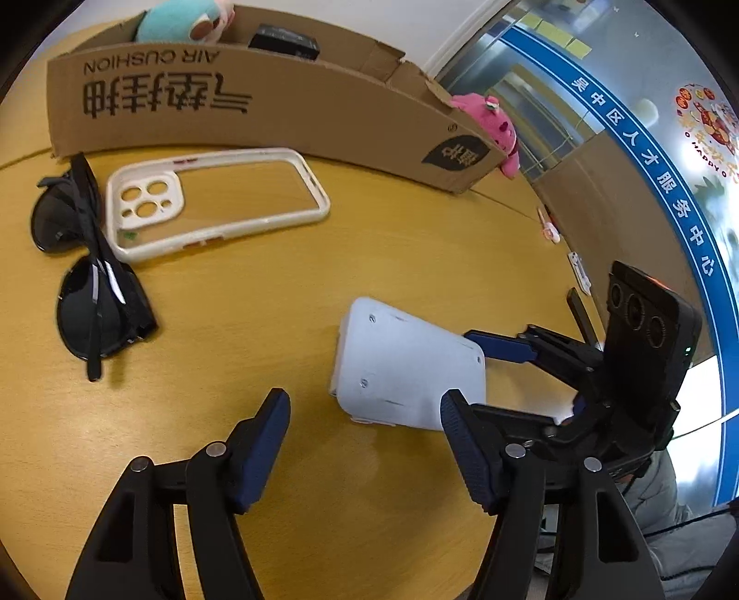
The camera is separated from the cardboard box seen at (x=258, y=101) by 14.3 centimetres.
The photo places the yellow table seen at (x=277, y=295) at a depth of 15.5 centimetres.
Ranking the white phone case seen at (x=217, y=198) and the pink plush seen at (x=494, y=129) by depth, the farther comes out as the pink plush.
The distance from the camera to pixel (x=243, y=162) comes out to 17.6 centimetres.
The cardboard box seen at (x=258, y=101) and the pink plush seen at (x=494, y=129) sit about 50.6 centimetres from each other.
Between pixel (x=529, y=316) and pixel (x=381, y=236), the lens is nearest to pixel (x=381, y=236).
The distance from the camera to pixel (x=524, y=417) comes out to 12.1 centimetres.
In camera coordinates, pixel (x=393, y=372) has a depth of 14.3 centimetres.
